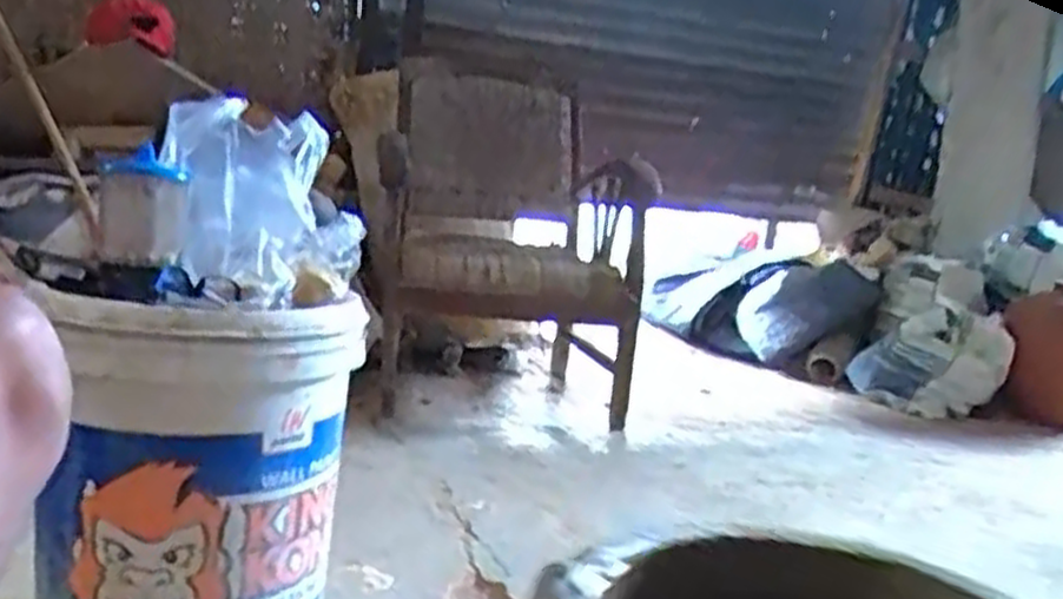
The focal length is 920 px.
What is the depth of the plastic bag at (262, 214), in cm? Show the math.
Edges: (245, 100), (245, 301)
Physical size ≈ 19.8 cm
Size in the image = 301 − 100 = 201 px
Distance = focal length × physical size ÷ size in the image = 920 × 19.8 ÷ 201 = 90.6 cm
